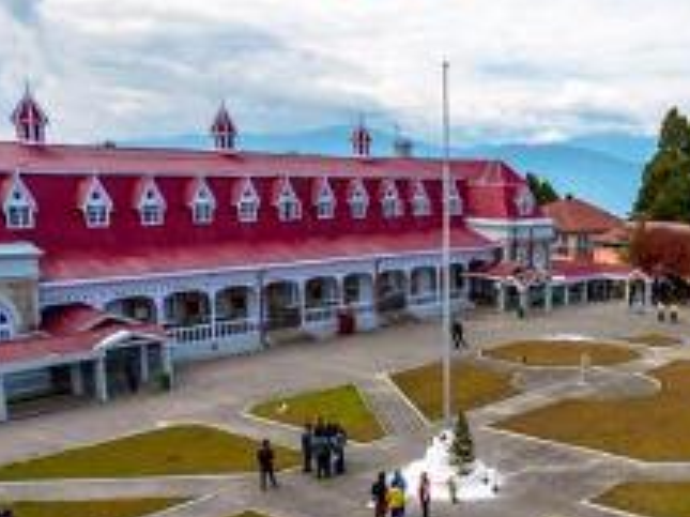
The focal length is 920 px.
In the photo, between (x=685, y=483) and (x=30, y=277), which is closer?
(x=685, y=483)

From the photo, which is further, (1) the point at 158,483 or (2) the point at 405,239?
(2) the point at 405,239

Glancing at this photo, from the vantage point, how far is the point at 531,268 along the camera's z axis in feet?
191

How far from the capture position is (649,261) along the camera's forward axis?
58.0 metres

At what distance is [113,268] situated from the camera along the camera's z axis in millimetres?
42336

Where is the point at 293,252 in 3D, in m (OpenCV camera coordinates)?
(-2.28, -0.20, 48.90)

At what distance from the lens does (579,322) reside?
52298 millimetres

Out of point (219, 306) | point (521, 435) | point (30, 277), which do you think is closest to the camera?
point (521, 435)

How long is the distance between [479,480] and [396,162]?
38453mm

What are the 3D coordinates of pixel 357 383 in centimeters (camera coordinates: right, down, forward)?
(65, 519, 3851)

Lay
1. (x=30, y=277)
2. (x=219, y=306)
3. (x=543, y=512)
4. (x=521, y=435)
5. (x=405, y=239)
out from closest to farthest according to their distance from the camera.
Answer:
(x=543, y=512)
(x=521, y=435)
(x=30, y=277)
(x=219, y=306)
(x=405, y=239)

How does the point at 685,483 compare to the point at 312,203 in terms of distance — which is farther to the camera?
the point at 312,203

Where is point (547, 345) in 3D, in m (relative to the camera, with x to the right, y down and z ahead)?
(10.23, 4.37, 45.74)

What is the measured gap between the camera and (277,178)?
51839mm

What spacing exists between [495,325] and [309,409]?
1968cm

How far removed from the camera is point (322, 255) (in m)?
49.7

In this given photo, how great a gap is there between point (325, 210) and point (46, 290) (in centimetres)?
1748

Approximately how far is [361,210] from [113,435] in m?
26.0

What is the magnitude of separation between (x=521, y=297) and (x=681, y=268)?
1126cm

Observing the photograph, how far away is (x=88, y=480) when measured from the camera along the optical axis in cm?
2769

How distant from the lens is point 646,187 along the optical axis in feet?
251

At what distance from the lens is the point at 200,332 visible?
44.3 m

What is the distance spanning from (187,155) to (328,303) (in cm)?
1047
